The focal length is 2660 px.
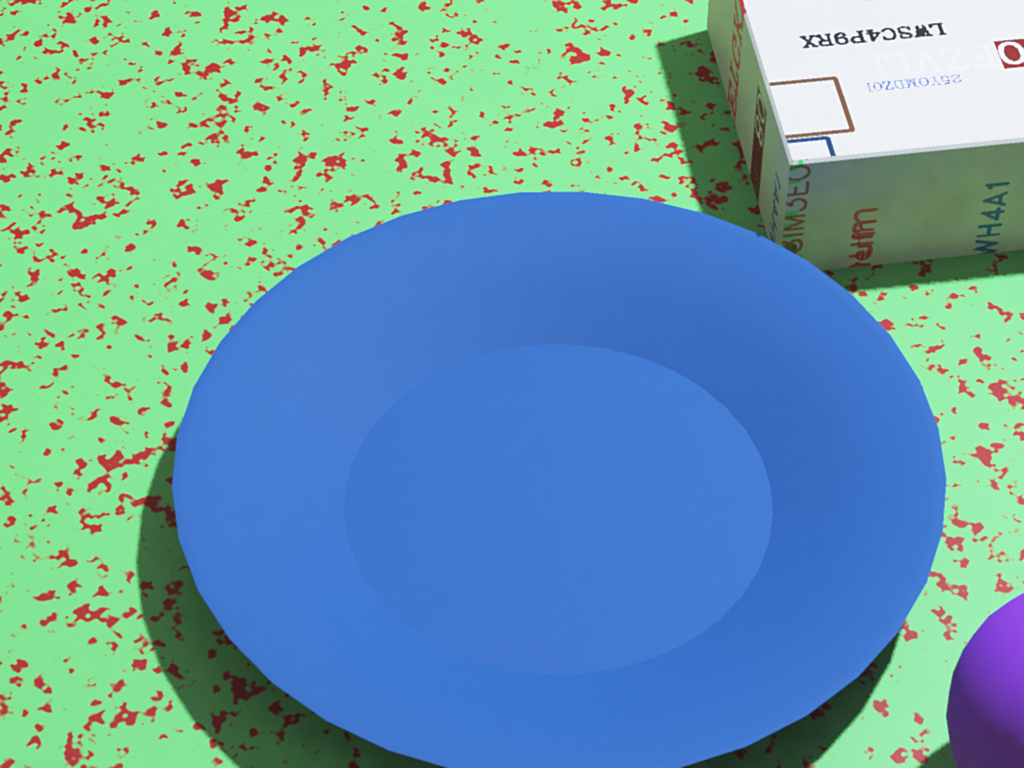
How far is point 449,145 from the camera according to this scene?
701mm

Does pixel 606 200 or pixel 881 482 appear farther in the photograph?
pixel 606 200

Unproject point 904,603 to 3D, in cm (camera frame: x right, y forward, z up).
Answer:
(8.5, 57.5, -4.7)

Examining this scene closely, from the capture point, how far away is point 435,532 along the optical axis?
1.994 ft

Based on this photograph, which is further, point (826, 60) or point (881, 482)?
point (826, 60)

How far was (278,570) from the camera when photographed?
59.0cm

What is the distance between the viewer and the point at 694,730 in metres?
0.56

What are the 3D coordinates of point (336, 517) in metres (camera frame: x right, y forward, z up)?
(-0.040, 0.610, -0.031)

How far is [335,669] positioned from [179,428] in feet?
0.30

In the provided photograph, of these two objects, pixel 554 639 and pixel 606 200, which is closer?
pixel 554 639

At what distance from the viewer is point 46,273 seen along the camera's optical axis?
670 mm

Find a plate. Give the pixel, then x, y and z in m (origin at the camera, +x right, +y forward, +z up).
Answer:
[559,484], at (0.011, 0.617, -0.023)

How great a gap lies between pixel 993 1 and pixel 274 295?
0.656 ft

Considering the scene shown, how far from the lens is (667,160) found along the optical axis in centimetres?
69.7

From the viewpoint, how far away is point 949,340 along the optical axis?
2.143 ft

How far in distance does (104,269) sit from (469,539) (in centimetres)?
13.0

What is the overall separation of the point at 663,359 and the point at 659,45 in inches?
4.79

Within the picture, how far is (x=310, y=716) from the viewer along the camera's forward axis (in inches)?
22.78
